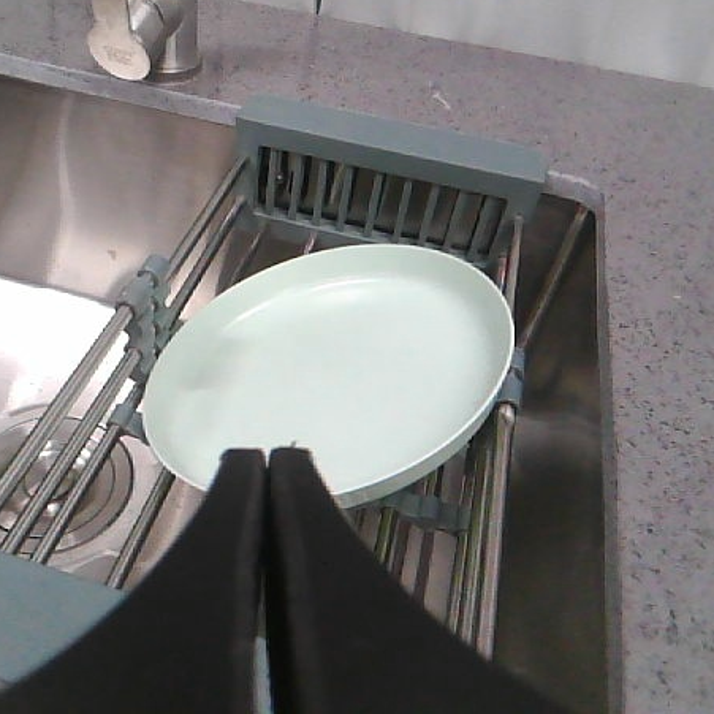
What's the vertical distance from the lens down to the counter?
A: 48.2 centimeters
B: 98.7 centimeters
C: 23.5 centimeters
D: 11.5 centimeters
C
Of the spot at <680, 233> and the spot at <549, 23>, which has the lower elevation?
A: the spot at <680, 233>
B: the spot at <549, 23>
A
